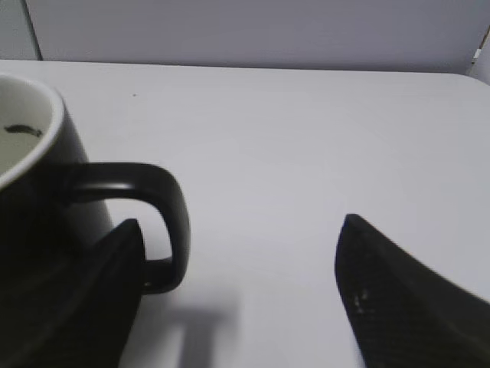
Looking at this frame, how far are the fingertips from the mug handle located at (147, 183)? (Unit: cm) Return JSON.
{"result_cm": 3.7}
